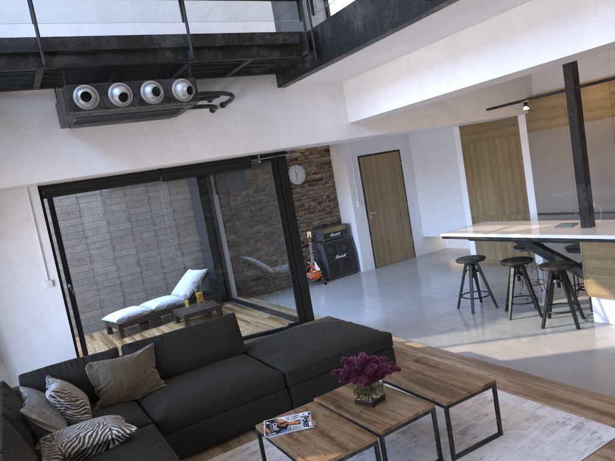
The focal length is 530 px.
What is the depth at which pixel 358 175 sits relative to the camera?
9785 millimetres

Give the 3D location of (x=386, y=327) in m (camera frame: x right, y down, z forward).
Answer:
(0.94, 1.06, 6.34)

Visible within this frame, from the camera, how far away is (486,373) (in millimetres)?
4092

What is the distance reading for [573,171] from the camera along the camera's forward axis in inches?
276

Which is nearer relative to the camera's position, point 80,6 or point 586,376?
point 80,6

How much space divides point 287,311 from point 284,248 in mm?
746

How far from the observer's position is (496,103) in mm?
7076

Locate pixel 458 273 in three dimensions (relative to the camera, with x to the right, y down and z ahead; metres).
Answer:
(2.40, 0.55, 8.45)

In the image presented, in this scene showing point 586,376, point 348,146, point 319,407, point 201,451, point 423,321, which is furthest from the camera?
point 348,146

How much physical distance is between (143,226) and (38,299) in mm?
1396

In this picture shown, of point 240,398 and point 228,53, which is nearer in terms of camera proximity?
point 240,398

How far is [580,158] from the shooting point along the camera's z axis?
5396mm

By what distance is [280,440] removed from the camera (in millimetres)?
2866

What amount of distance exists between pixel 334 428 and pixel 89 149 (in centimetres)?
320

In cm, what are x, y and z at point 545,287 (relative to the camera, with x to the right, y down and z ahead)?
(289, 60, 647)

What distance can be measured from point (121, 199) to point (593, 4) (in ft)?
15.2

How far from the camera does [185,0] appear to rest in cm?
422

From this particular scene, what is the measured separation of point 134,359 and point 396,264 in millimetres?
6819

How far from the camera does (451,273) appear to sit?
8.53 m

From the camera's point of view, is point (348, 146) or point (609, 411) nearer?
point (609, 411)

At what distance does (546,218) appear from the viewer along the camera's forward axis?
7.49 metres

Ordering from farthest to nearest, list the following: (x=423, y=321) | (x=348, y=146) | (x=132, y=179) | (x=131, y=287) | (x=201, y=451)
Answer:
(x=348, y=146) → (x=423, y=321) → (x=131, y=287) → (x=132, y=179) → (x=201, y=451)

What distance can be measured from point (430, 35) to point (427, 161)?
587 cm
